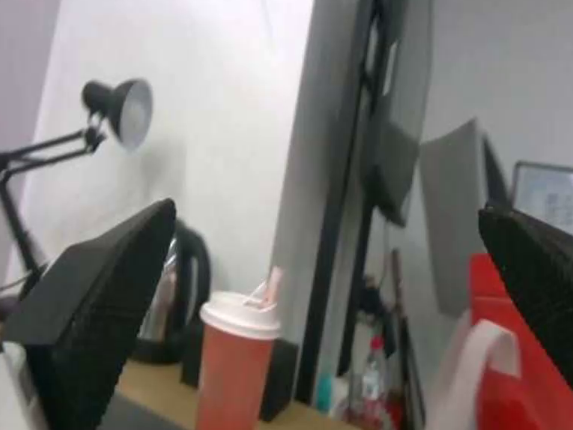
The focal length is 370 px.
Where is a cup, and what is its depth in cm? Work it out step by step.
Position in the image: (241, 324)
Opposite edges: (200, 370), (267, 373)
Size in the image = sqrt((267 - 200)**2 + (373 - 370)**2) = 67 px
Real size ~ 7.0 cm
Depth = focal length * real size / size in the image = 370 * 7.0 / 67 = 38.7 cm
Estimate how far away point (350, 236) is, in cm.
125.1
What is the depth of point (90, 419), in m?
0.08
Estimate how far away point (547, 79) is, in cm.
235.5
